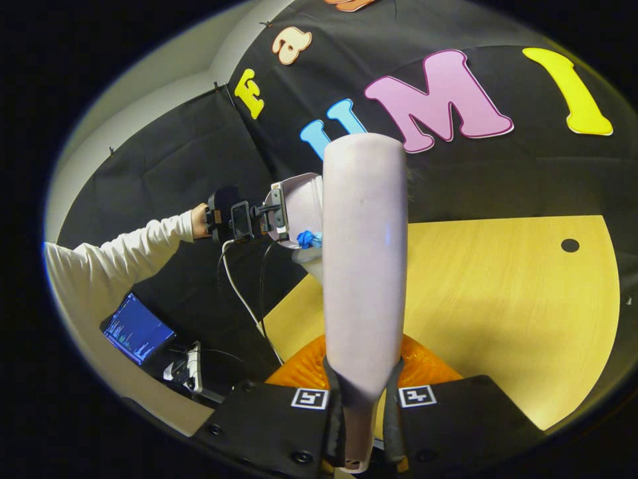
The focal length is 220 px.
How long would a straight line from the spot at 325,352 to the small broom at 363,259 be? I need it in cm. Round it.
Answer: 7 cm
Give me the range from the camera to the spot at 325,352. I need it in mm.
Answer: 101 mm
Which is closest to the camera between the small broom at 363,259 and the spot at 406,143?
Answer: The small broom at 363,259
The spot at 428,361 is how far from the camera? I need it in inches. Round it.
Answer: 3 in
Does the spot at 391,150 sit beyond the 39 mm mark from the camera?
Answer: Yes
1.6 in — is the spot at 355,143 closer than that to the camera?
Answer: No
